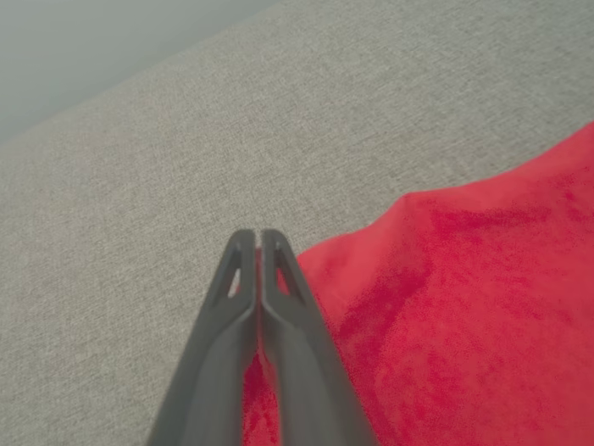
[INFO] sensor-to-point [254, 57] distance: 26.2 centimeters
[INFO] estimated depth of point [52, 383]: 16.5 centimeters
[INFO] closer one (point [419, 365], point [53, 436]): point [419, 365]
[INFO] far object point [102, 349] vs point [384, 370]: point [102, 349]
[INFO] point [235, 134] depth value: 21.9 centimeters
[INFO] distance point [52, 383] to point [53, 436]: 2.1 centimeters
